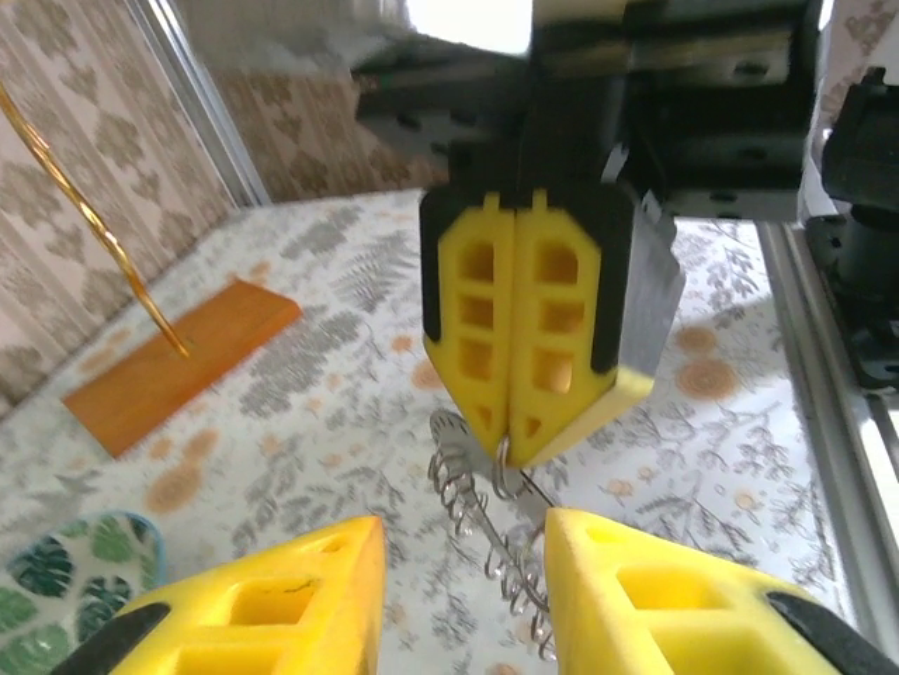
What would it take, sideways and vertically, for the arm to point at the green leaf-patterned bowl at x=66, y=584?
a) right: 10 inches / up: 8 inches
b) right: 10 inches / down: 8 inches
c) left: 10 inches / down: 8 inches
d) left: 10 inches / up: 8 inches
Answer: c) left: 10 inches / down: 8 inches
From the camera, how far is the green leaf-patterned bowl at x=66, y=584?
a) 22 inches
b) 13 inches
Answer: b) 13 inches
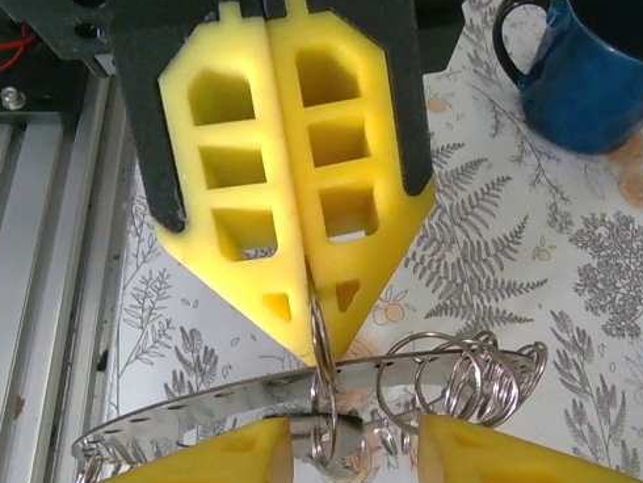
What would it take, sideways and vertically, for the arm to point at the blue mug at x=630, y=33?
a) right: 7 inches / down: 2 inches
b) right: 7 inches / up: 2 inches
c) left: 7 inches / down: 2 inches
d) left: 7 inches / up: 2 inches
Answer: b) right: 7 inches / up: 2 inches
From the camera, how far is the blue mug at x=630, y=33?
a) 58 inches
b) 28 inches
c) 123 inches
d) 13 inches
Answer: d) 13 inches
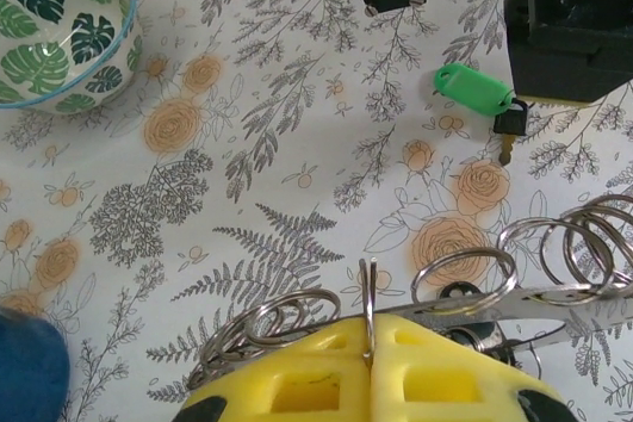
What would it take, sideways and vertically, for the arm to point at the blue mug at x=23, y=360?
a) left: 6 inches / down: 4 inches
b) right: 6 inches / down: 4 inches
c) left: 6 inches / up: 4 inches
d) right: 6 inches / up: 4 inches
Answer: a) left: 6 inches / down: 4 inches
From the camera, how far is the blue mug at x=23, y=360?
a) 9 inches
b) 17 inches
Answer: a) 9 inches
